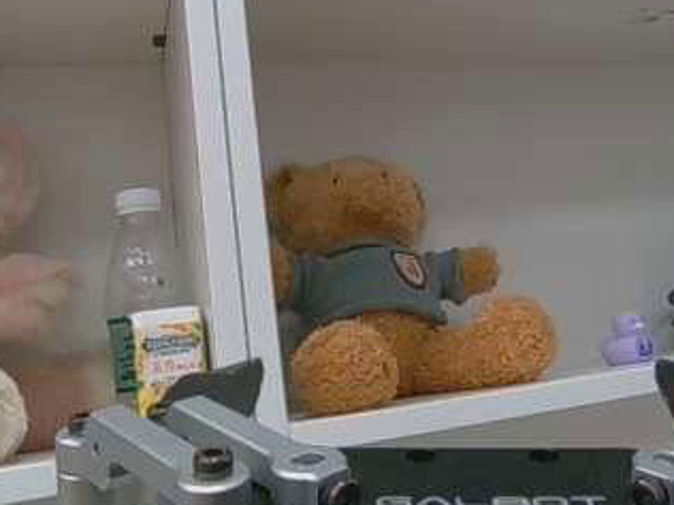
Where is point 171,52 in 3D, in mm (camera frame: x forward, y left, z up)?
(656, 127, 156)

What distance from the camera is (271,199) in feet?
2.437

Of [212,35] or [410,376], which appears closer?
[212,35]

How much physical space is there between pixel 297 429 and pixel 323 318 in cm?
15.5

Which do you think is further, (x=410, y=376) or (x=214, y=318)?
(x=410, y=376)

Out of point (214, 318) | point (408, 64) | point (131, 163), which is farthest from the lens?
point (408, 64)

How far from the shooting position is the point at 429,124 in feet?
2.728

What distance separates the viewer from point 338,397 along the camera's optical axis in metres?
0.541

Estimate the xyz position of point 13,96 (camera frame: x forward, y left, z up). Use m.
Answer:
(0.738, 0.274, 0.135)

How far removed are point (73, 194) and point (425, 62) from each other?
1.178 feet

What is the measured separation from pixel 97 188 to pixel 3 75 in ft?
0.413

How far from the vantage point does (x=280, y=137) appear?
0.790 meters

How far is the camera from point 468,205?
0.828m

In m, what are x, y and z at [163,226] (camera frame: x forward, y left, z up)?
(0.643, 0.128, 0.020)

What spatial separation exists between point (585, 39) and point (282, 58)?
30.9 cm

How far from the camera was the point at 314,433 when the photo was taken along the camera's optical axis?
1.690ft

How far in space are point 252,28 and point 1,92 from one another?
0.724ft

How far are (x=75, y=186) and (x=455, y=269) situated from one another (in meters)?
0.331

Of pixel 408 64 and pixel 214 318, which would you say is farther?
pixel 408 64

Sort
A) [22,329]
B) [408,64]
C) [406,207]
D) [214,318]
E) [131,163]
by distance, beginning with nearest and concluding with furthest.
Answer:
[214,318] → [22,329] → [406,207] → [131,163] → [408,64]

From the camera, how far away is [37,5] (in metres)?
0.638

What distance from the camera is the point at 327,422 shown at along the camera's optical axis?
0.524m

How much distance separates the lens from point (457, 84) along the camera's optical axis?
0.846 meters
